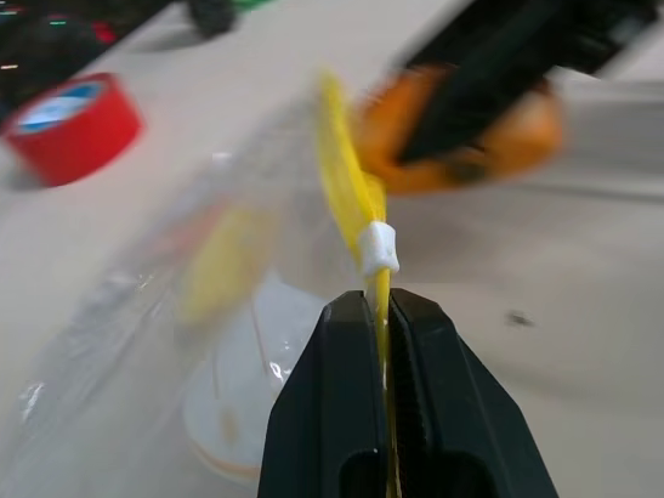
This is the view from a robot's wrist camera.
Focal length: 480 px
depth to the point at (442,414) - 60 mm
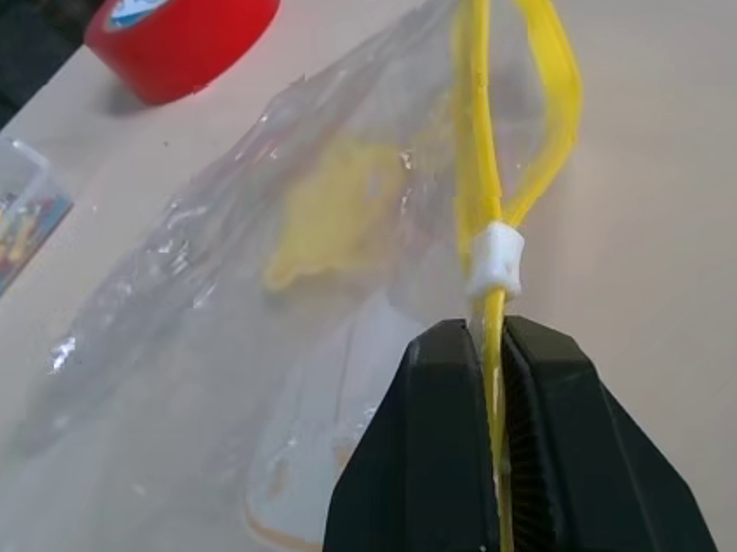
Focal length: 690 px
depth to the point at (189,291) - 252 mm
